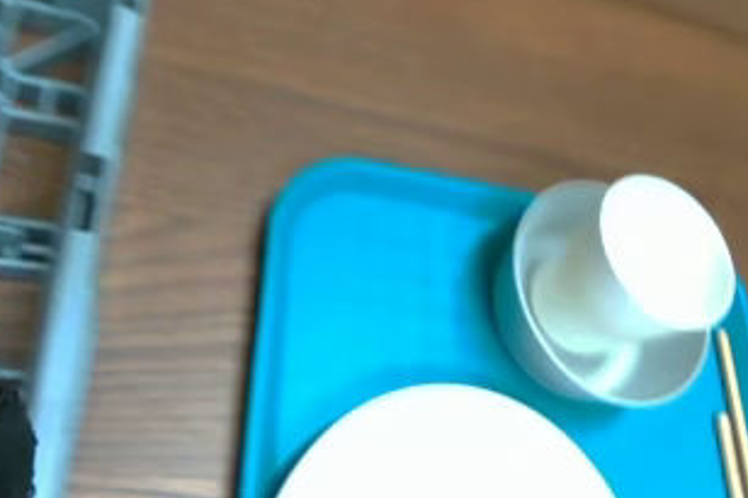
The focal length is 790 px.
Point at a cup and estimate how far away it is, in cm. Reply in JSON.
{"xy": [635, 283], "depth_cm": 36.0}
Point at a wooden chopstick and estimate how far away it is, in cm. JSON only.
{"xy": [727, 355], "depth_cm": 47.3}
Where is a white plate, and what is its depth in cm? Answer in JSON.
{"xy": [445, 489], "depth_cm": 36.3}
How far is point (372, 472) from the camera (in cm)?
34.9
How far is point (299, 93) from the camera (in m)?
0.451
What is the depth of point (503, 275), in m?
0.407
